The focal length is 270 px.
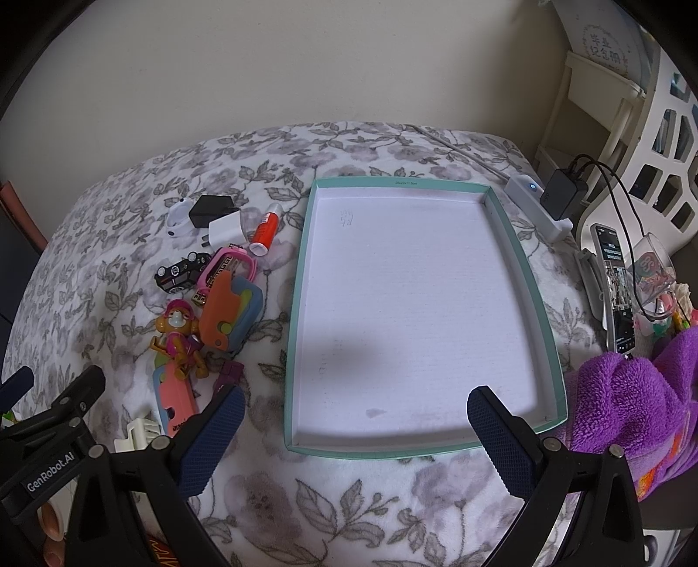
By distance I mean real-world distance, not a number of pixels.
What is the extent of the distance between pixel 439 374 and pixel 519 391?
3.20 inches

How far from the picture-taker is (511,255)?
0.866ft

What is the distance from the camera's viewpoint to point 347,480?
0.177 metres

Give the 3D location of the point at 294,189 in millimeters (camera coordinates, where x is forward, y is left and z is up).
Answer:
(340, 82, 164)

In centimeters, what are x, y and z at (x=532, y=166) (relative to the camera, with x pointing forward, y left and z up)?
(48.5, -43.8, 34.7)

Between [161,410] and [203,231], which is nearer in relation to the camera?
[161,410]

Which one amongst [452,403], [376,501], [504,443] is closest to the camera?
[504,443]

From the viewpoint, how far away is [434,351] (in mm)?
224

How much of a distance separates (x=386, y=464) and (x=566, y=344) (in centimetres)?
22.3

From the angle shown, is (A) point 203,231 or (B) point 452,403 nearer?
(B) point 452,403

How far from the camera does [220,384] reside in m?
0.206

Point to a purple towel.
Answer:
(628,400)

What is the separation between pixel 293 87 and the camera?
1.282 feet

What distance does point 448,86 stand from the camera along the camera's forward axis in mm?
373

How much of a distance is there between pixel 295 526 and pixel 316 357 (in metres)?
0.148

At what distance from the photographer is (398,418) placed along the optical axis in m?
0.199

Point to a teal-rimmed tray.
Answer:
(541, 313)

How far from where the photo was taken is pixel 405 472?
179mm

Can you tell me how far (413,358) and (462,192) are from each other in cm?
23.1

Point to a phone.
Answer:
(616,284)
